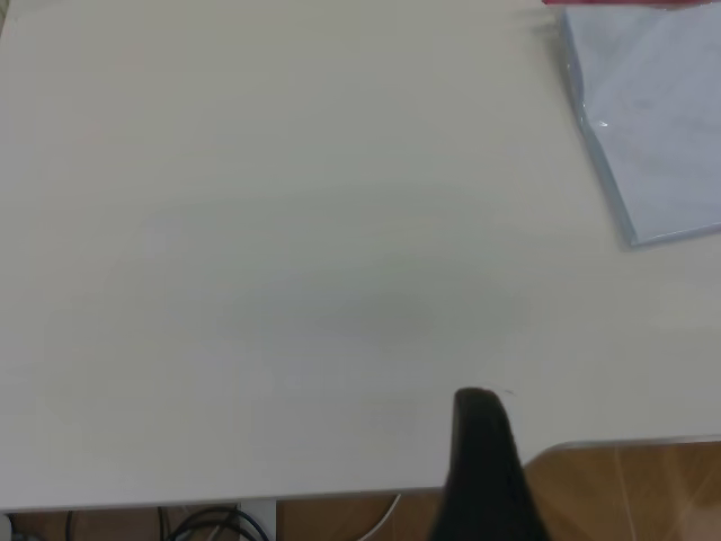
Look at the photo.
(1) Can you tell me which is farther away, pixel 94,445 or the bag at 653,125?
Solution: The bag at 653,125
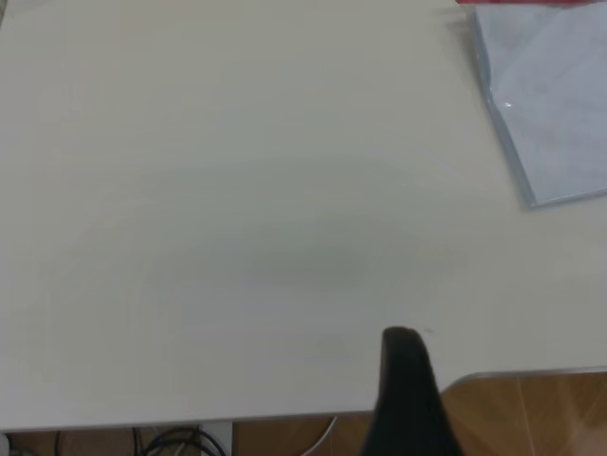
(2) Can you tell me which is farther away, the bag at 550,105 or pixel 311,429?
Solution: Pixel 311,429
